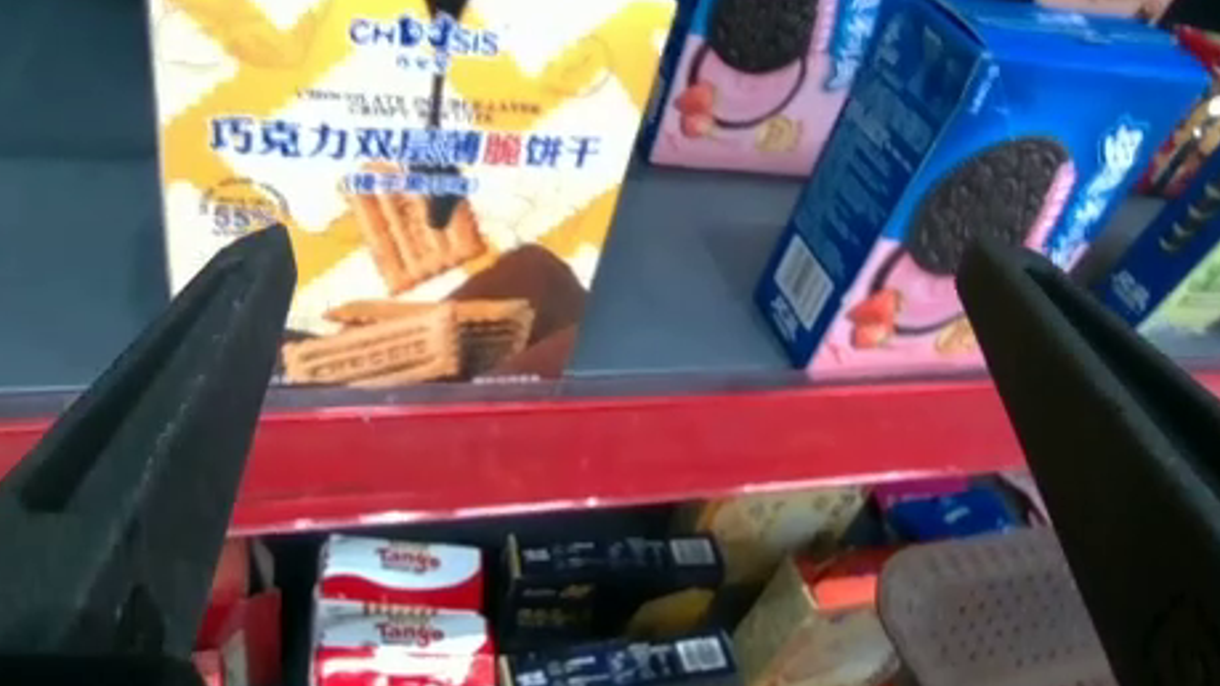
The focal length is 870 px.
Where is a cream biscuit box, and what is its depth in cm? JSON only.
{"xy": [405, 62], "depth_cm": 20.1}
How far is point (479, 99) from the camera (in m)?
0.21
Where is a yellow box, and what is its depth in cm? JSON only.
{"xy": [814, 650], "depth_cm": 57.9}
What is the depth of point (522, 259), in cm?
25.0
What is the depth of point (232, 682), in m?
0.57
